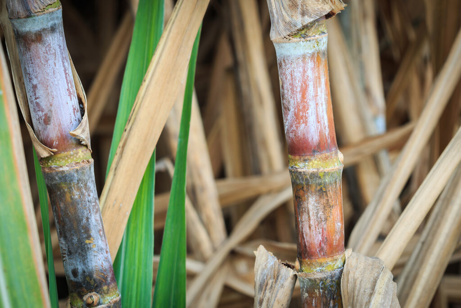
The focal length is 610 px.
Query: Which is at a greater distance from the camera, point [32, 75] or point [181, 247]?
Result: point [181, 247]
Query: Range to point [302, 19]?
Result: about 40.9 centimetres
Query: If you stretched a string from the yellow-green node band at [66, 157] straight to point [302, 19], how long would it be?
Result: about 18.7 centimetres
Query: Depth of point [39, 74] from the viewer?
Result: about 40.9 centimetres
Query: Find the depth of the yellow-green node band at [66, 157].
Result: about 41.9 centimetres
